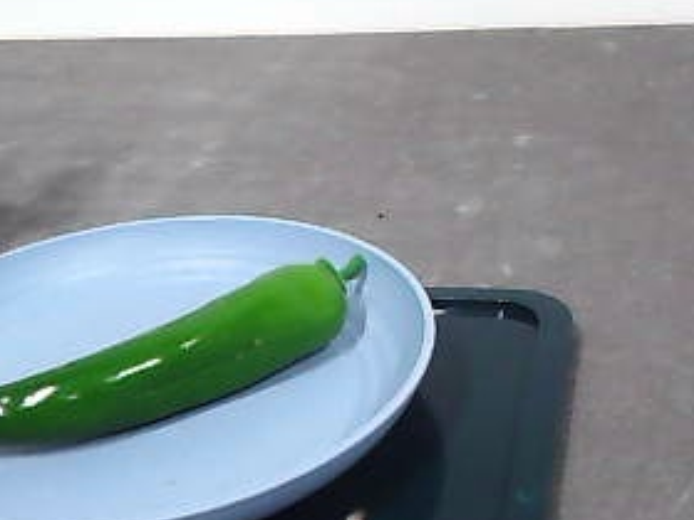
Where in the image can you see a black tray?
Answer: (x=501, y=437)
